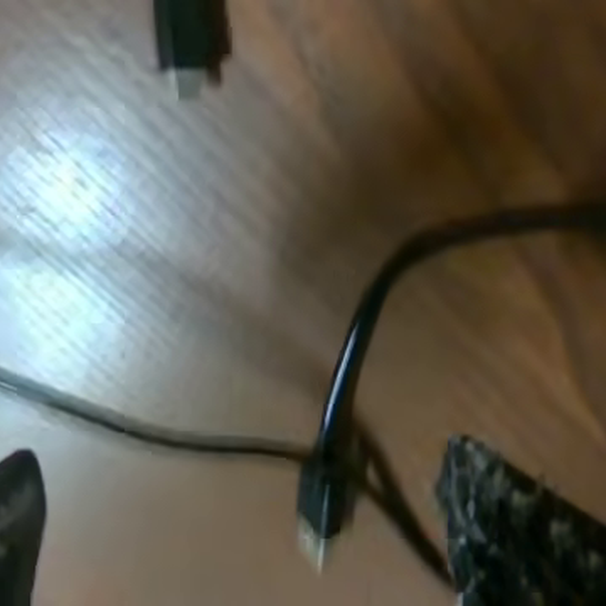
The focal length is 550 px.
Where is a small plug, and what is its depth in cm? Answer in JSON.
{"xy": [182, 42], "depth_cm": 11.9}
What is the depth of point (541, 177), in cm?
12.3
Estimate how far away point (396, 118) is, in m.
0.12
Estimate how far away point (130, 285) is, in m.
0.15
